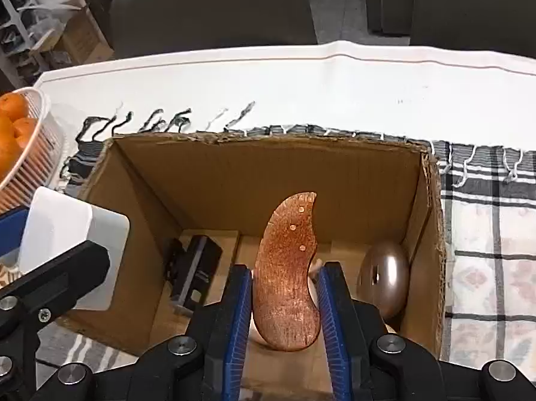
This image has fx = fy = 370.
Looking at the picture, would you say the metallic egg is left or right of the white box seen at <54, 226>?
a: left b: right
b
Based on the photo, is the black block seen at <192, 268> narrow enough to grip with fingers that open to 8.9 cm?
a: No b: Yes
b
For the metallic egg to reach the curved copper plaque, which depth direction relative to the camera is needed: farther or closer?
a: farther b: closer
b
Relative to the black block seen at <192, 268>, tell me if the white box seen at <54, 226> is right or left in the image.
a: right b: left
b
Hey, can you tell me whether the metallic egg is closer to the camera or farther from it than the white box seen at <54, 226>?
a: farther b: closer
a
